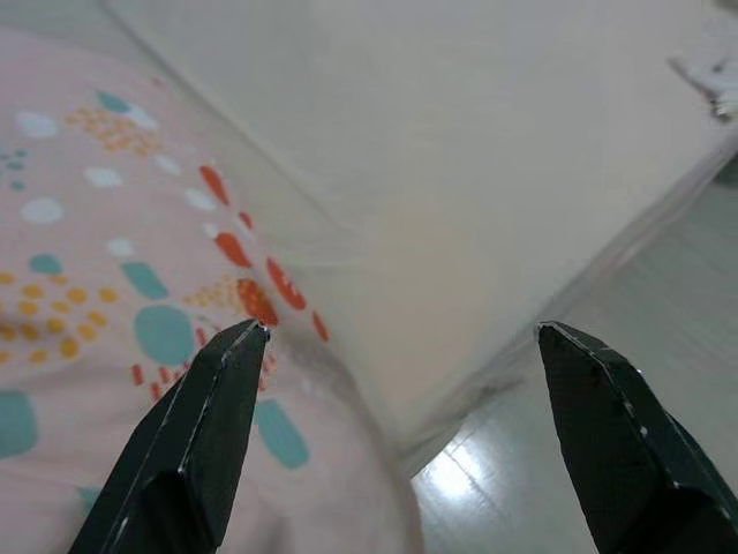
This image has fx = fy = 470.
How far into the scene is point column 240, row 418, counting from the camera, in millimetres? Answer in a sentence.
In camera coordinates, point column 240, row 418 has a depth of 95 mm.
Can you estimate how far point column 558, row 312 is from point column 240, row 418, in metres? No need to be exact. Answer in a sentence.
The actual distance between point column 240, row 418 and point column 558, row 312 is close to 0.50 m.
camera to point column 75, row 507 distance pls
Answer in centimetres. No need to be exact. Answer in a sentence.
In this image, the depth of point column 75, row 507 is roughly 17 cm.
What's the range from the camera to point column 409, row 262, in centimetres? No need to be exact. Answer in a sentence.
Point column 409, row 262 lies at roughly 50 cm from the camera.
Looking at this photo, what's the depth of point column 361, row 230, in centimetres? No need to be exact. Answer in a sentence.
From where the picture was taken, point column 361, row 230 is about 51 cm away.
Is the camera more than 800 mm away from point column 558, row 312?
no
